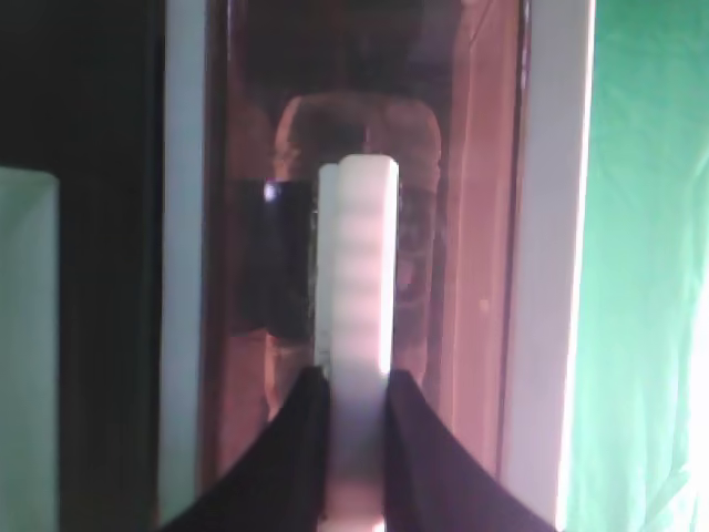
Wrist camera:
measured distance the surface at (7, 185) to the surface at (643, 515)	0.38 m
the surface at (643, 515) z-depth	0.34 m
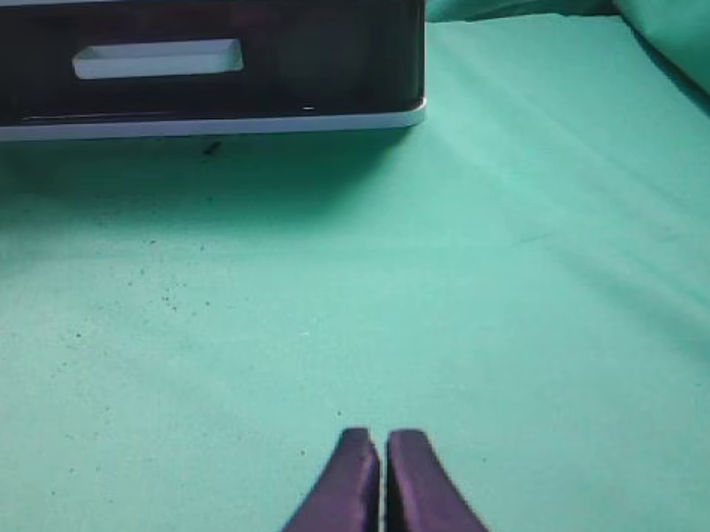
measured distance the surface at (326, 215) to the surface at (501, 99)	0.18 m
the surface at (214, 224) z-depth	0.41 m
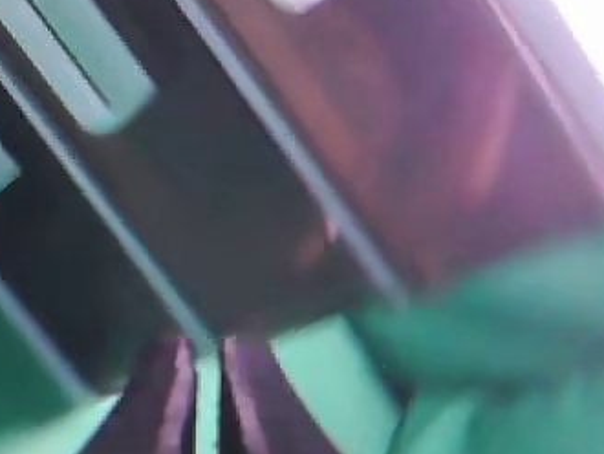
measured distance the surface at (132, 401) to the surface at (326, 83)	0.21 m
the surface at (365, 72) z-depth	0.29 m
